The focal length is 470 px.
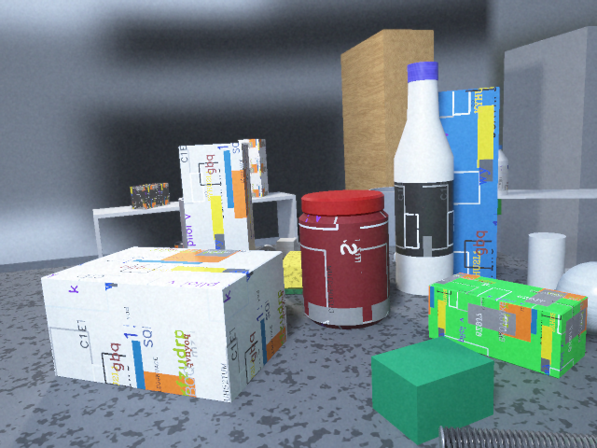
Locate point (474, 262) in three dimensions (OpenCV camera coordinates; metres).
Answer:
(0.194, 0.043, 0.517)

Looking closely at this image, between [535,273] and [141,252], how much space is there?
0.386m

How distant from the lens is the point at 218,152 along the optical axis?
421mm

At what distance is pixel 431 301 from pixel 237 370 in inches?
6.39

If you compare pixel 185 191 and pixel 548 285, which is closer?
pixel 185 191

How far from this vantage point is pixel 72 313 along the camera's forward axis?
1.069ft

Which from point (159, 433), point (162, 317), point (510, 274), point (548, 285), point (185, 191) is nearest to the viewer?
point (159, 433)

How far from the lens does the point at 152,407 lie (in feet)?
0.966

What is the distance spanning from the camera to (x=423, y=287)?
1.563 ft

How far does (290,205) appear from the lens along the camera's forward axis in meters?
1.758

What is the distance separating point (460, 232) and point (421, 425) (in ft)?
1.020

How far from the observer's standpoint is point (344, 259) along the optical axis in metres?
0.384

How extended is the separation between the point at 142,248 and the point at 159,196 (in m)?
1.241

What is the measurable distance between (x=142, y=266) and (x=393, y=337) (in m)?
0.205

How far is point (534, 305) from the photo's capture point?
311mm

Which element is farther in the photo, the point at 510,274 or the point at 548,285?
the point at 510,274

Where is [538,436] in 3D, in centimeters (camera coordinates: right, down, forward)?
(11.2, 9.9, 21.7)

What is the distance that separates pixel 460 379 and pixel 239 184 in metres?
0.255

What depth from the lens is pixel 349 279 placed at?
0.387 meters

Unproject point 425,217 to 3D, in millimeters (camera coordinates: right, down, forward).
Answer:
(126, -6, 464)

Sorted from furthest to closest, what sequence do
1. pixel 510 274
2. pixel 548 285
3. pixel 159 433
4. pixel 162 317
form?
pixel 510 274
pixel 548 285
pixel 162 317
pixel 159 433

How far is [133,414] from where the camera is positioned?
11.30 inches
